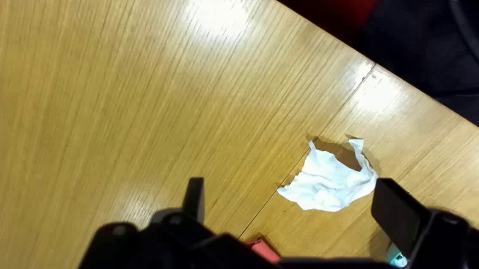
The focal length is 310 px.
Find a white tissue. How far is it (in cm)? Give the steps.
Pixel: (328, 184)
Edge pixels: (294, 178), (376, 173)
Apparent span = √((376 − 294)² + (178 − 173)²) = 82 px
True span ≈ 13.3 cm
Distance = focal length × true span / apparent span = 310 × 13.3 / 82 = 50.3 cm
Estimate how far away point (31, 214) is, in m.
0.727
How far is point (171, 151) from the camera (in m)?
0.580
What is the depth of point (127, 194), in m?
0.644
